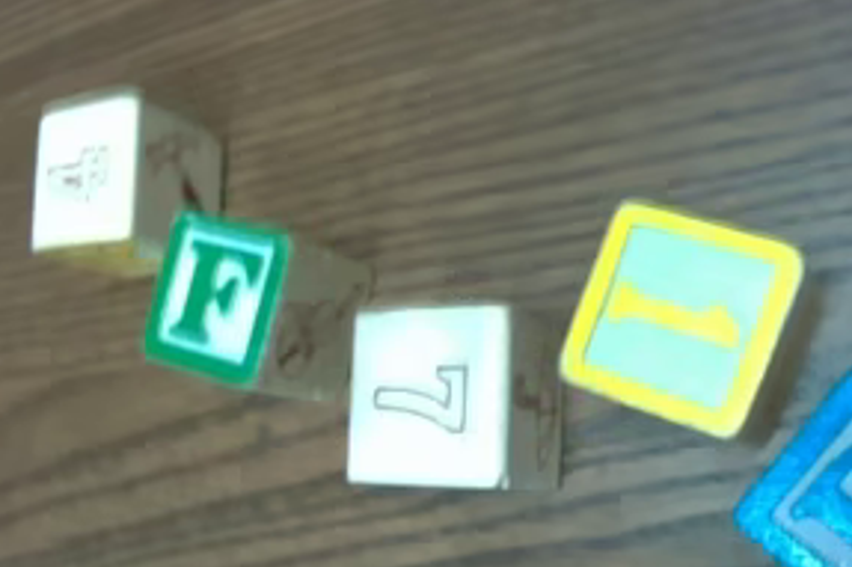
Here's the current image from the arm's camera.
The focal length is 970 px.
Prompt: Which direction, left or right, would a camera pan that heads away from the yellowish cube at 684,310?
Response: left

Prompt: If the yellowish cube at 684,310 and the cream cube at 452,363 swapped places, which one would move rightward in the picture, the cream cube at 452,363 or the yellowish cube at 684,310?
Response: the cream cube

